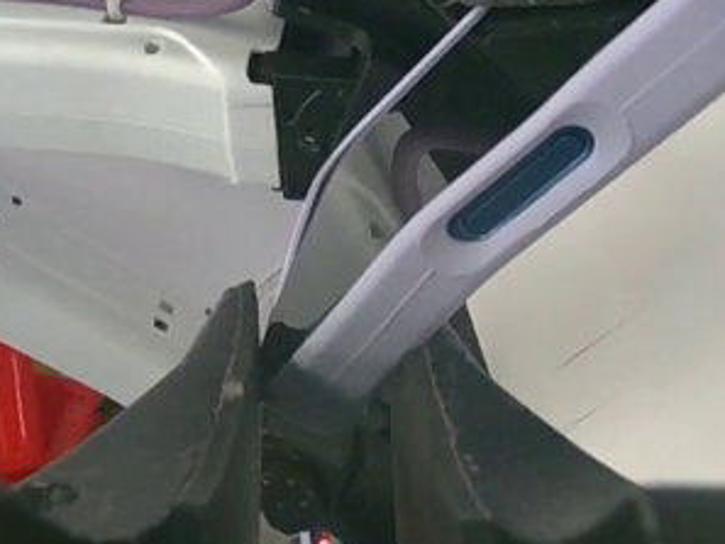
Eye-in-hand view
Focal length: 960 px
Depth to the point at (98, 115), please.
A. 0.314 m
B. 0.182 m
A

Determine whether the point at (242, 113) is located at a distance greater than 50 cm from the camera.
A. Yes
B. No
B

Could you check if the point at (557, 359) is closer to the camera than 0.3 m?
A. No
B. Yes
A

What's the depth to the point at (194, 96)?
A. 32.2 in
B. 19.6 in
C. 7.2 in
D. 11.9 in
D

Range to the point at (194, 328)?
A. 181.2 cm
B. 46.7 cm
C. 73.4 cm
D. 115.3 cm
B

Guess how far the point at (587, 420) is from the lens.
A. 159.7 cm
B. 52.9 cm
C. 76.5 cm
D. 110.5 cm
B

